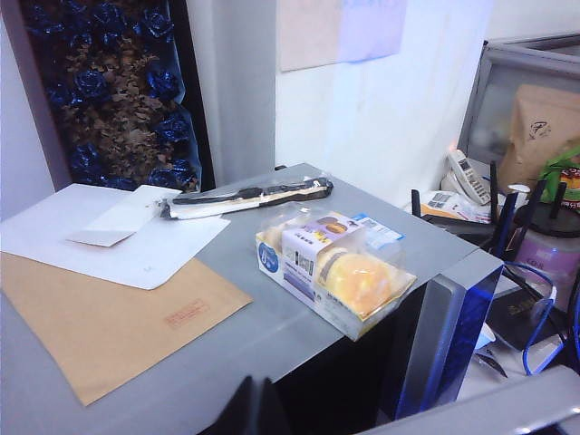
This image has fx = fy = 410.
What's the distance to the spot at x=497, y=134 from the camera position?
about 119.5 centimetres
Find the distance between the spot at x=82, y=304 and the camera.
about 34.1 centimetres
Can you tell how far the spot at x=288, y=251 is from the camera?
about 34.1 centimetres
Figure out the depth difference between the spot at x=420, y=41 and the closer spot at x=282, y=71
about 17.0 centimetres
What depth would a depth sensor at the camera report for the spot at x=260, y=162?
about 75.2 centimetres
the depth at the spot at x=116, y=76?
about 58.9 centimetres
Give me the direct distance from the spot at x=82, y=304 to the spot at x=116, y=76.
about 37.8 centimetres
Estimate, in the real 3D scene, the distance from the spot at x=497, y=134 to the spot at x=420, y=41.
about 51.8 centimetres
